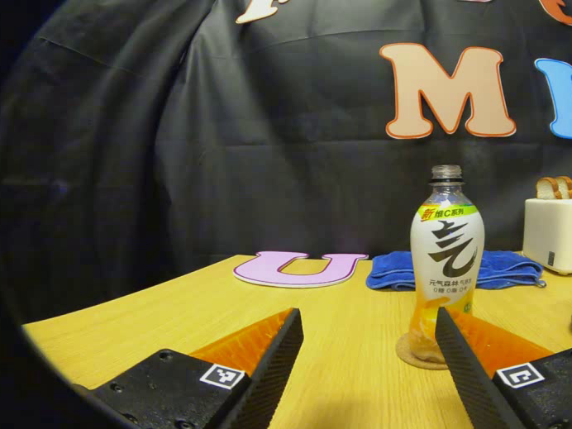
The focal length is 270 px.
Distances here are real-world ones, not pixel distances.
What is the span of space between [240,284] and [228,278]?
2.47 inches

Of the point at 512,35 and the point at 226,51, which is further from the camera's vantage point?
the point at 226,51

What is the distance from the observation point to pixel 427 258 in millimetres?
179

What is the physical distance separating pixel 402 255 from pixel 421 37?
722 millimetres

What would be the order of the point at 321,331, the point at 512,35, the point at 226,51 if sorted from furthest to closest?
the point at 226,51
the point at 512,35
the point at 321,331

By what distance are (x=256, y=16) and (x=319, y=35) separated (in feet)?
1.206

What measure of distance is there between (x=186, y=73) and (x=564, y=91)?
1.355 m

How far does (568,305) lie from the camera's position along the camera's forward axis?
19.8 centimetres

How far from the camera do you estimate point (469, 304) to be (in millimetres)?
176

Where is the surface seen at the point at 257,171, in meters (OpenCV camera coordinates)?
(-0.096, -0.152, 0.840)

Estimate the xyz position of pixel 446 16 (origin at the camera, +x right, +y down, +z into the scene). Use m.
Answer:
(0.436, -0.727, 0.495)

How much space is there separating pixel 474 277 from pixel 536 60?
33.85 inches

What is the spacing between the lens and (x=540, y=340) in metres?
0.162

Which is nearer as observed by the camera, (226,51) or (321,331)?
(321,331)

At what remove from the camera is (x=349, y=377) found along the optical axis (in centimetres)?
21.3

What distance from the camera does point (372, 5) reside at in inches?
23.54

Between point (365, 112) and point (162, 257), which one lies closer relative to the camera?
point (365, 112)

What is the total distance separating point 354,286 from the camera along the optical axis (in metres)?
0.503

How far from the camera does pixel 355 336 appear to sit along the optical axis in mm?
302

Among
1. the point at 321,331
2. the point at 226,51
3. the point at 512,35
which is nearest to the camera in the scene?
the point at 321,331

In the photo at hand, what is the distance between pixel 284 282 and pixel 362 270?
0.645ft

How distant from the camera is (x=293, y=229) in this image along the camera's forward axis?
2.687 feet

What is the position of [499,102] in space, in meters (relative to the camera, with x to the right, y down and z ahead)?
(0.553, -0.354, 0.480)
